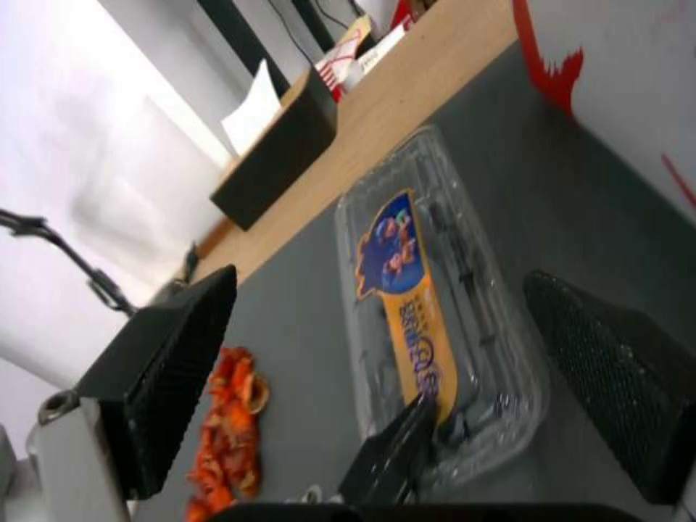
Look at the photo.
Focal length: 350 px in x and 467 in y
Prompt: I need to know which is nearer the camera, the spot at pixel (108,199) or the spot at pixel (275,395).
A. the spot at pixel (275,395)
B. the spot at pixel (108,199)
Response: A. the spot at pixel (275,395)

Prompt: how far is the spot at pixel (605,37) from the spot at pixel (328,177) in real life
A. 790 mm
B. 98 mm
C. 394 mm
D. 197 mm
Response: C. 394 mm

Prompt: How far off is the spot at pixel (108,199) from the spot at pixel (275,395)?
A. 613 mm
B. 1289 mm
C. 2710 mm
Response: A. 613 mm

Prompt: What's the depth to the spot at pixel (262,279)?
A. 501 mm
B. 338 mm
Response: A. 501 mm

